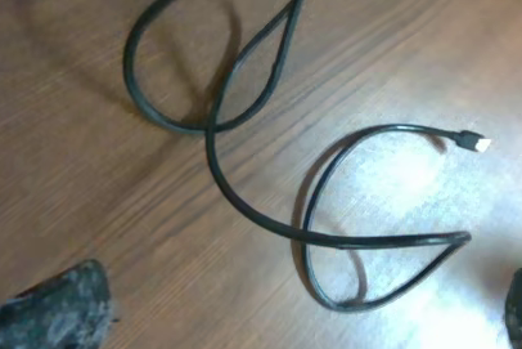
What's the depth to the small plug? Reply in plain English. The small plug is at a depth of 366mm.
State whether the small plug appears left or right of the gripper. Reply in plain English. From the hand's current position, the small plug is to the right.
